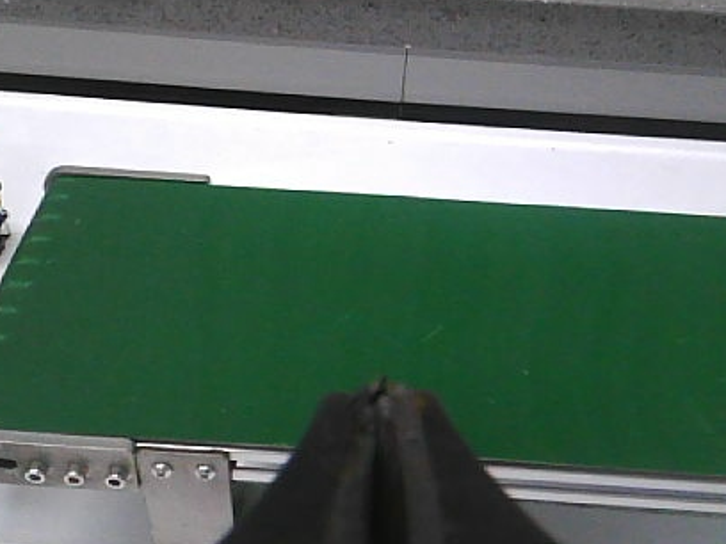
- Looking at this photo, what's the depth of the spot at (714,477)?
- The distance from the camera to the spot at (714,477) is 31.8cm.
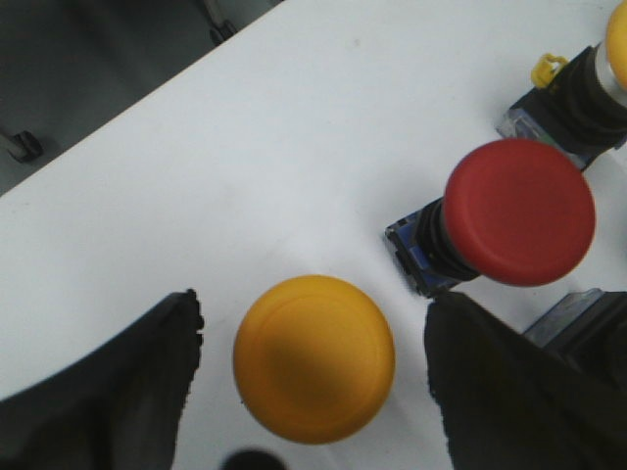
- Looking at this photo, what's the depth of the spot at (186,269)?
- The distance from the camera to the spot at (186,269) is 18.9cm.
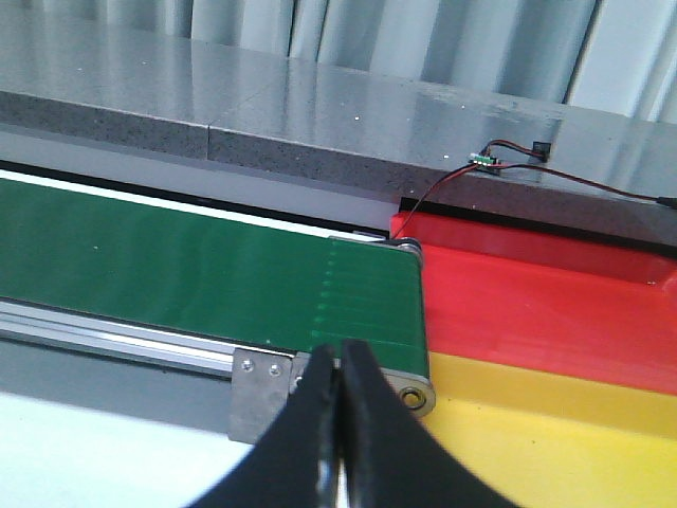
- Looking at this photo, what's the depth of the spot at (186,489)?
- The distance from the camera to the spot at (186,489) is 28.6cm.
